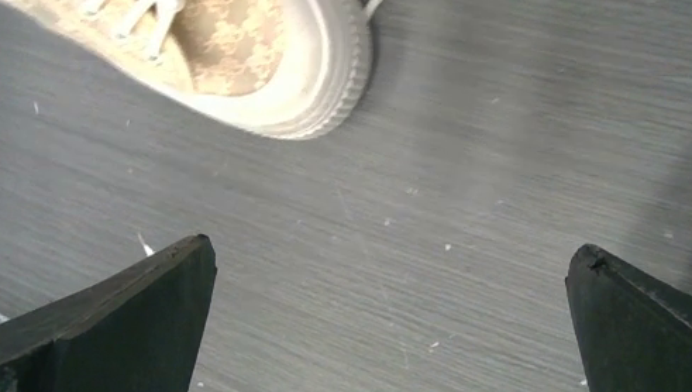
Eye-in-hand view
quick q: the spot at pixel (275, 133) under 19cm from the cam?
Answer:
no
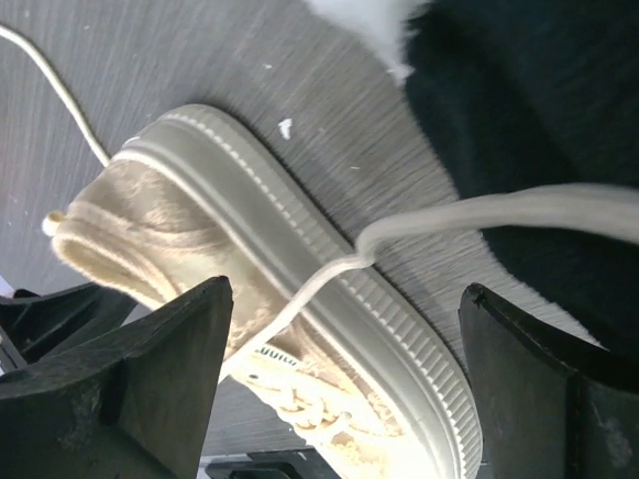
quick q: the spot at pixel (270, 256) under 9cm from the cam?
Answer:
no
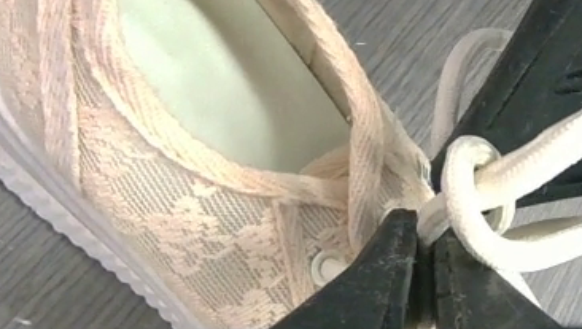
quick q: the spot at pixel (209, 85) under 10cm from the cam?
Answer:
no
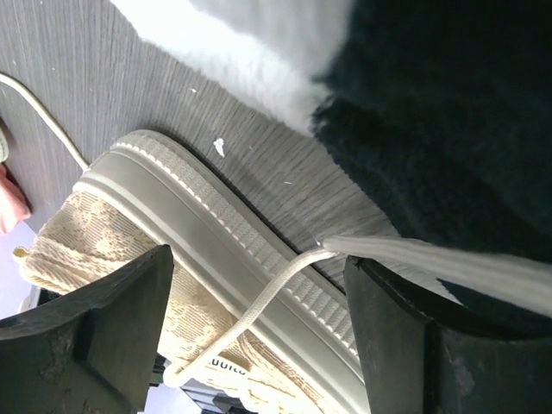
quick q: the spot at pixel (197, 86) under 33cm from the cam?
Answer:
yes
